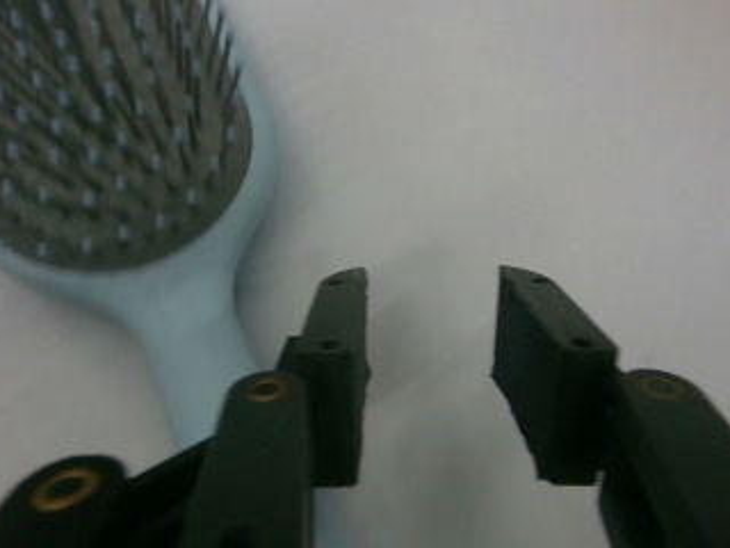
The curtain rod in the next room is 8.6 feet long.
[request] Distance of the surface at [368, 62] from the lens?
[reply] The distance from the camera to the surface at [368, 62] is 14.4 cm.
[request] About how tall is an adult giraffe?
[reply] About 5 metres
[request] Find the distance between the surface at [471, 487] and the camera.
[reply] In this image, the depth of the surface at [471, 487] is roughly 12.1 cm.
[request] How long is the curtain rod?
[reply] The curtain rod is 8.6 feet long.
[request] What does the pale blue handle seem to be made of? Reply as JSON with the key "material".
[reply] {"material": "plastic"}
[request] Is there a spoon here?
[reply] No, there isn't one.
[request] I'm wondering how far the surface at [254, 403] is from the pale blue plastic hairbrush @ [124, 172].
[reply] A string stretched from the pale blue plastic hairbrush @ [124, 172] to the surface at [254, 403] would measure 6.9 cm.
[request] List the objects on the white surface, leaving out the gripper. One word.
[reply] Hairbrush
